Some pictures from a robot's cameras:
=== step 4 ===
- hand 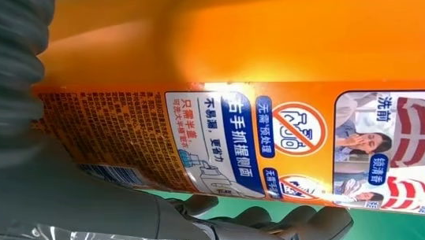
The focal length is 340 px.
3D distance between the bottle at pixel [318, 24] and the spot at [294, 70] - 1.4 cm.
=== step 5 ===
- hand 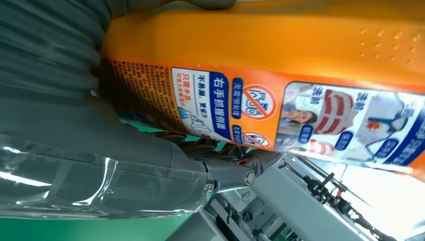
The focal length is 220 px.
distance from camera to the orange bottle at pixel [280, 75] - 8.3 cm.
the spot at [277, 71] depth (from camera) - 8.3 cm.
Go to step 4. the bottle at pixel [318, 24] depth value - 9.4 cm.
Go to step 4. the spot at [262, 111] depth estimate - 10.2 cm.
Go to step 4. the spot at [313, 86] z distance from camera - 9.4 cm.
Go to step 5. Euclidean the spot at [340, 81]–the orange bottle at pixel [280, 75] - 2.1 cm.
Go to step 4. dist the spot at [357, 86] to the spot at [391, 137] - 1.8 cm.
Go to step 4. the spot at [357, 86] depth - 9.1 cm.
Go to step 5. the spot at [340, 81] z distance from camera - 7.9 cm.
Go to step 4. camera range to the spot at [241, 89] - 10.1 cm.
